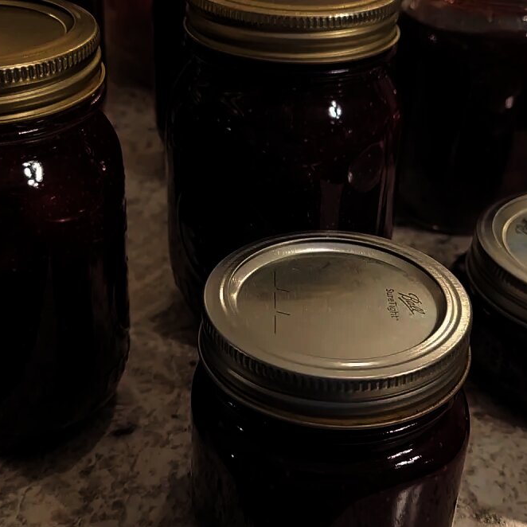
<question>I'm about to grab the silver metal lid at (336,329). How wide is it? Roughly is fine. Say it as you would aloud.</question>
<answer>seven centimetres</answer>
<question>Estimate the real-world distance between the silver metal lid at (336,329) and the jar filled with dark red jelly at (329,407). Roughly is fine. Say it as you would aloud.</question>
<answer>three centimetres</answer>
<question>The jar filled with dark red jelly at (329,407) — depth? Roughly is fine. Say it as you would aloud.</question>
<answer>thirty-three centimetres</answer>
